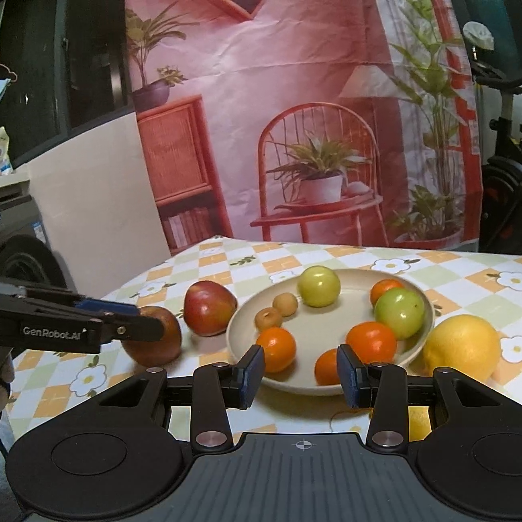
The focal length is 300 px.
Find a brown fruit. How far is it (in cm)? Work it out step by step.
Location: (268, 318)
Edges: (254, 322), (280, 315)
Apparent span = √((280 − 254)² + (322 − 315)²) = 27 px
Physical span ≈ 2.7 cm
Depth = focal length × physical span / apparent span = 300 × 2.7 / 27 = 30.0 cm
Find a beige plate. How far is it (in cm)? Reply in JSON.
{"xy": [317, 330], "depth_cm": 30.1}
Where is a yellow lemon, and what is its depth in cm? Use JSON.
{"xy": [466, 343], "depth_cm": 17.9}
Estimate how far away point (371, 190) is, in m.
0.990
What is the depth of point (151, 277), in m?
0.535
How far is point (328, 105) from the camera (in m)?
0.840
